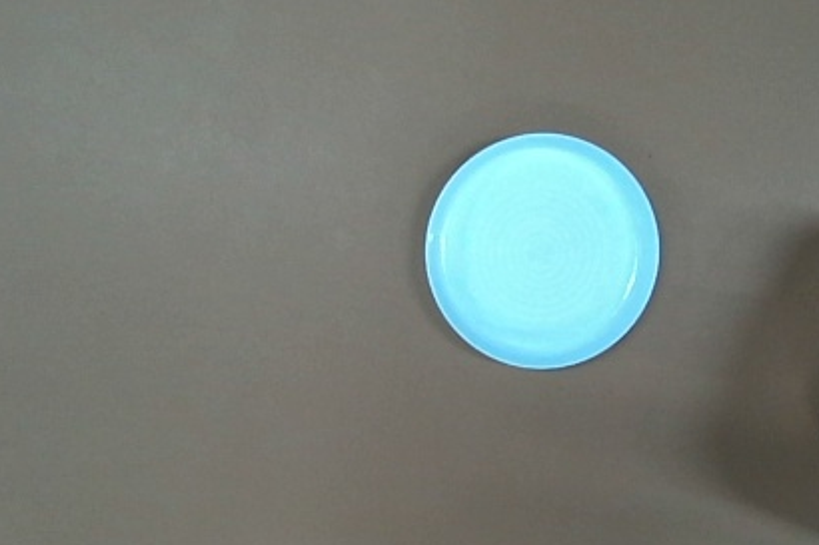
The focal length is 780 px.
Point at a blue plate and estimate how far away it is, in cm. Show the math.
Location: (544, 228)
Opposite edges: (542, 134), (542, 368)
Apparent size = 368 - 134 = 234 px
Real size: about 18.6 cm
Distance = focal length * real size / apparent size = 780 * 18.6 / 234 = 62.0 cm
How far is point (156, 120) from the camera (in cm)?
60.9
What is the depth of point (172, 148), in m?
0.612
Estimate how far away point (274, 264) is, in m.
0.625
